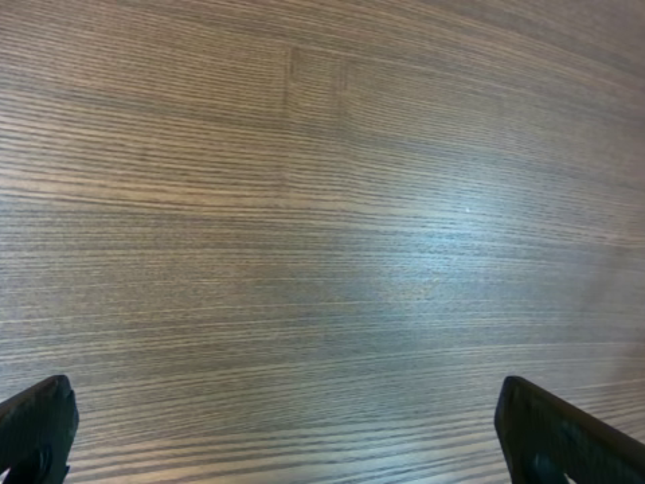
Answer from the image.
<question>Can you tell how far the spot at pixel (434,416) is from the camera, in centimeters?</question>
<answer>30.3 centimeters</answer>
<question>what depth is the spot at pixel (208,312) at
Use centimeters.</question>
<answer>23.0 centimeters</answer>
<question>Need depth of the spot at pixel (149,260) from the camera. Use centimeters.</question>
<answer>21.5 centimeters</answer>
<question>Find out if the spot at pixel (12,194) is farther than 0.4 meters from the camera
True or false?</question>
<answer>false</answer>
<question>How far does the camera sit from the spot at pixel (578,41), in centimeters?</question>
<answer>36.7 centimeters</answer>
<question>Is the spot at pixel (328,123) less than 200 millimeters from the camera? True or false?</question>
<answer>false</answer>
